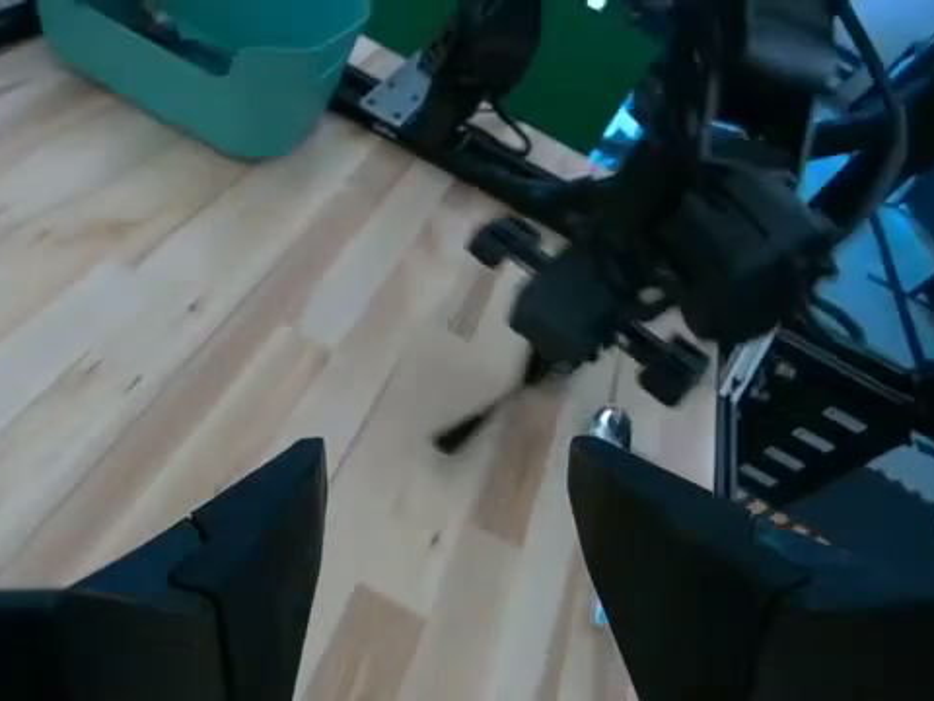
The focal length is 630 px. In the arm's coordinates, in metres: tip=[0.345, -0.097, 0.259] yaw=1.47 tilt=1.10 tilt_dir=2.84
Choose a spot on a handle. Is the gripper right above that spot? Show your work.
Handle: at (481, 417)
Going straight down, the gripper lands: below the picture
Offset right in the picture ≈ 0.157 m
Offset up in the picture ≈ 0.219 m
Picture right, in the arm's axes = (cos(yaw), sin(yaw)) = (cos(1.47), sin(1.47)) = (0.101, 0.995)
Picture up, in the arm's axes = (-sin(yaw), cos(yaw)) = (-0.995, 0.101)
Move = offset right × picture right + offset up × picture up = 0.157 × (0.101, 0.995) + 0.219 × (-0.995, 0.101) = (-0.202, 0.178) m
Goal = tip + move = (0.345, -0.097) + (-0.202, 0.178) = (0.143, 0.081) m
Distance to move = √((-0.202)² + 0.178²) = 0.269 m
Lined up (within 0.02 m)? 0.269 ≥ 0.02, so no
